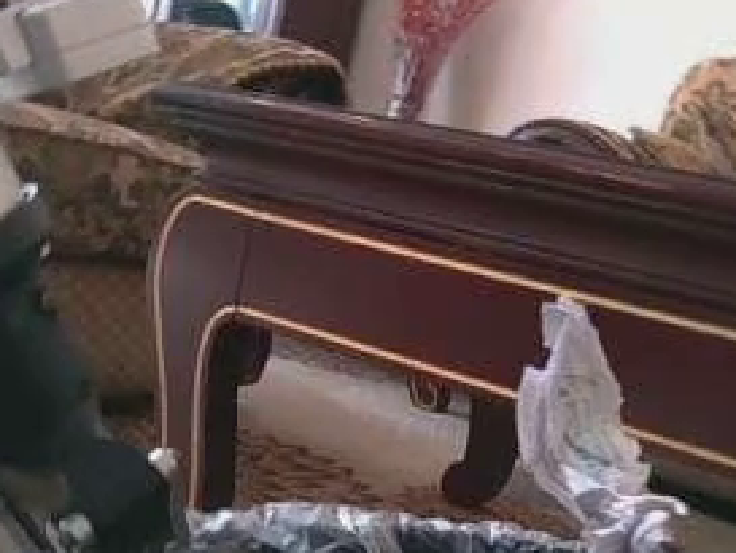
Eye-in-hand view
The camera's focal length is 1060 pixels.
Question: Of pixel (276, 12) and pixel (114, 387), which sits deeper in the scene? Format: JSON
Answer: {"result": "pixel (276, 12)"}

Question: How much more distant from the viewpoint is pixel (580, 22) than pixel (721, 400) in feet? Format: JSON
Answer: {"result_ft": 7.5}

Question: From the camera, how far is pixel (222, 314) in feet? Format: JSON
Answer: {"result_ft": 3.4}

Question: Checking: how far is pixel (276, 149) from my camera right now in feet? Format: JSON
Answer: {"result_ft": 3.2}

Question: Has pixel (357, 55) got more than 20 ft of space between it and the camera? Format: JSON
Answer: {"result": false}

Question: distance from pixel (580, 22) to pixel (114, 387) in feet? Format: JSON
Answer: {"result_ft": 6.4}

